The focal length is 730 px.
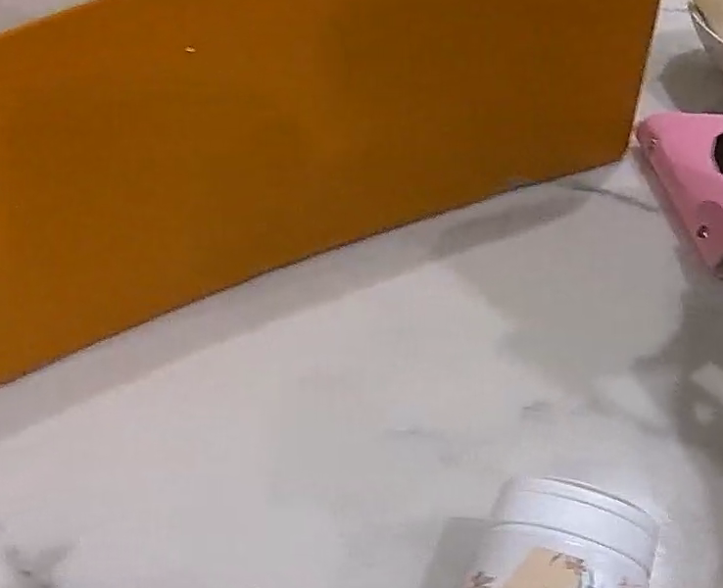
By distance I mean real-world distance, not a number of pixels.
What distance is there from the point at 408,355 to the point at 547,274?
0.211ft

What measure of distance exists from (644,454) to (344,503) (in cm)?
8.9

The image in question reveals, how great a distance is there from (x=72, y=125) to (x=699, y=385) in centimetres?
21.0

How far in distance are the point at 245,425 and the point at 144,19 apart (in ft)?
0.403

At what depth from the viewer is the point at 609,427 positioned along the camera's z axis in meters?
0.208

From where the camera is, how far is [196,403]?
0.737 ft

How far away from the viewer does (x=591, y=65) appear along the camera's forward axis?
271mm

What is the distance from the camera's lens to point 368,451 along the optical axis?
20.7 cm

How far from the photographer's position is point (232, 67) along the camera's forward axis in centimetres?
21.0

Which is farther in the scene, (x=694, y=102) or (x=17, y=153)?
(x=694, y=102)

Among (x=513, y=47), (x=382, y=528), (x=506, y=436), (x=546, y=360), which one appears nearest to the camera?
(x=382, y=528)

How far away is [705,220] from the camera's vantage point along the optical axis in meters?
0.267

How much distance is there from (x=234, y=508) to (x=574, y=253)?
156mm

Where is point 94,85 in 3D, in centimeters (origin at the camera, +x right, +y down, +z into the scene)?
(-7.6, -6.1, 19.3)

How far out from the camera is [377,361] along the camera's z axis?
23.2cm

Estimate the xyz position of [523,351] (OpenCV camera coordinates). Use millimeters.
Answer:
(52, 18, 232)

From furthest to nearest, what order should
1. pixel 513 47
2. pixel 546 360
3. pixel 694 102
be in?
pixel 694 102 > pixel 513 47 > pixel 546 360

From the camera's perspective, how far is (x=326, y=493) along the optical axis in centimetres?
19.7

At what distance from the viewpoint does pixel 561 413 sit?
212 millimetres

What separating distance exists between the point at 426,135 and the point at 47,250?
0.135 meters

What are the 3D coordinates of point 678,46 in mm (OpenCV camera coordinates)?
(197, -170, 428)

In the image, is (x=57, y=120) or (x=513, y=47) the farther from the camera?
(x=513, y=47)

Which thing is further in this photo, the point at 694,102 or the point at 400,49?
the point at 694,102
